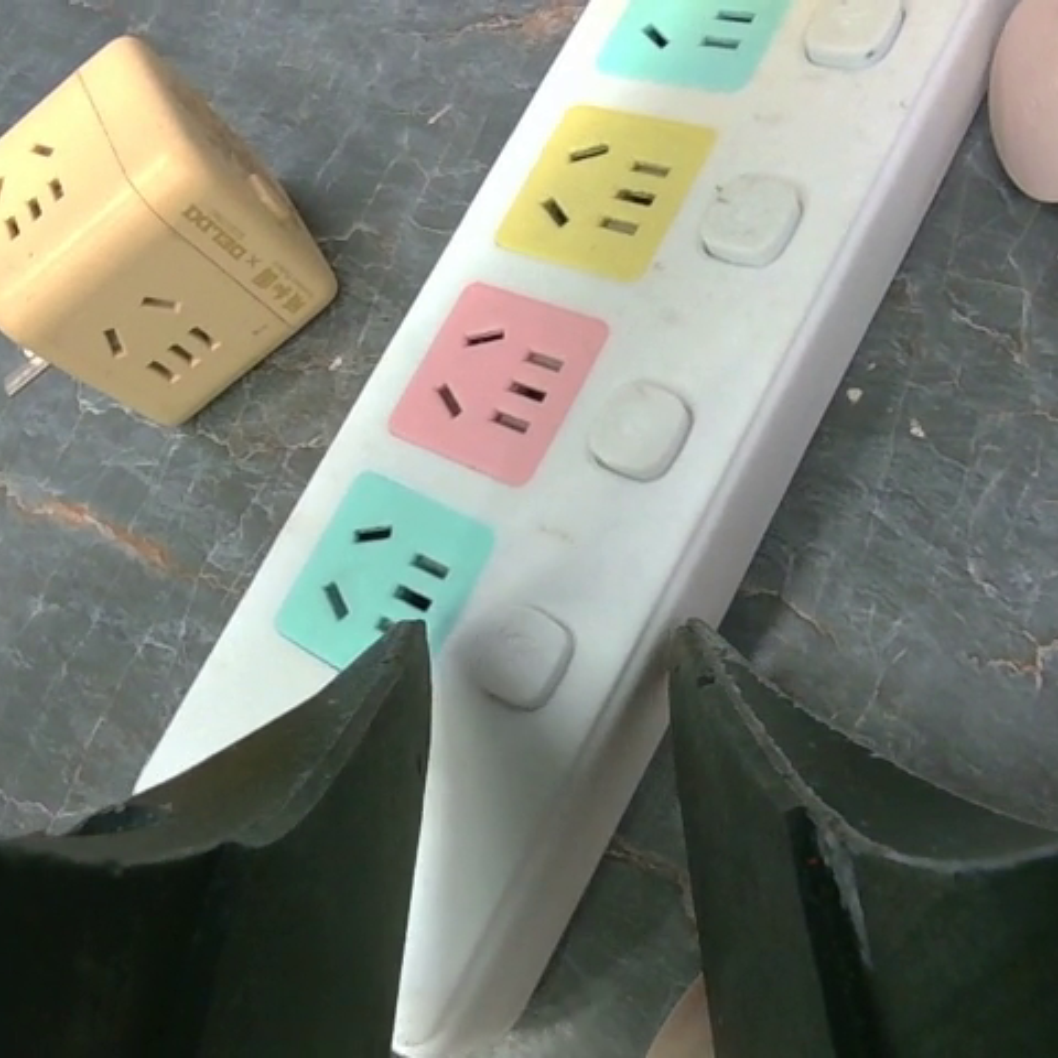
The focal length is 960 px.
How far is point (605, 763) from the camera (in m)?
0.148
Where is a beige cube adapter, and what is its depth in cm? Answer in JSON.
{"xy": [153, 270], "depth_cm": 20.0}
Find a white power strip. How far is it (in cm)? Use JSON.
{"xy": [554, 474], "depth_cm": 16.1}
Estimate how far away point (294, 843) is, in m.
0.070
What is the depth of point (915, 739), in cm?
15.6
